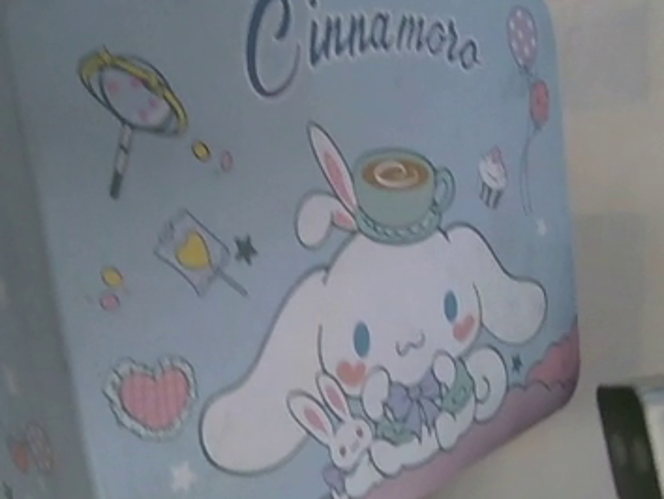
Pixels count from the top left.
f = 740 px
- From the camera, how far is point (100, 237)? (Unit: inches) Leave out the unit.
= 4.9
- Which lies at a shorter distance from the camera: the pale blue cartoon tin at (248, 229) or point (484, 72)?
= pale blue cartoon tin at (248, 229)
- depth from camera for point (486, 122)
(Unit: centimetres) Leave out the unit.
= 20.2
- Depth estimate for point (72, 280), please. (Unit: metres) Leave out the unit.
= 0.121
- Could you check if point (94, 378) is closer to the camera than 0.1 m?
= no
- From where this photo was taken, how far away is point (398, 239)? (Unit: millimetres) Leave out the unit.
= 176
